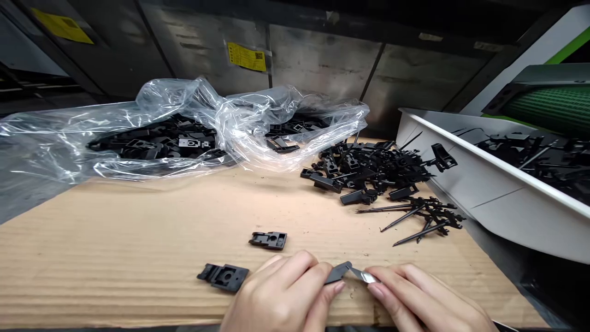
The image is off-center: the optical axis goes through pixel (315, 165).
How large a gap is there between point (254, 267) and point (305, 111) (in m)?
0.426

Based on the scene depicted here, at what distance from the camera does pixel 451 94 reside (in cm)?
42.2

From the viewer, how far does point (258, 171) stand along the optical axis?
0.874 feet

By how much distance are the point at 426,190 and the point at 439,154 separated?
0.104 metres

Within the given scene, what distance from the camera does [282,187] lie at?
24.2 cm

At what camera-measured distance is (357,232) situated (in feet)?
0.634

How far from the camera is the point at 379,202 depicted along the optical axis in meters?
0.242

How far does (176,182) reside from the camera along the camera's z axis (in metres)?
0.223

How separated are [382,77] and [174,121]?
0.523 meters

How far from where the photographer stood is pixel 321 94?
1.136ft

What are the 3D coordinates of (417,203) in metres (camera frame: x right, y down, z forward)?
(0.160, 0.079, 0.230)

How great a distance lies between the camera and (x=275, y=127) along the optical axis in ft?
1.210

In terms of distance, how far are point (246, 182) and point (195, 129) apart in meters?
0.178

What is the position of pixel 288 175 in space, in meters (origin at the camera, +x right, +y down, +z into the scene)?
(-0.049, 0.024, 0.265)

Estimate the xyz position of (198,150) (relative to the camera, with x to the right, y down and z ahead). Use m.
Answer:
(-0.200, -0.034, 0.250)

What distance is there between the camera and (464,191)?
25.6 centimetres

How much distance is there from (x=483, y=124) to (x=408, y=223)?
538 millimetres
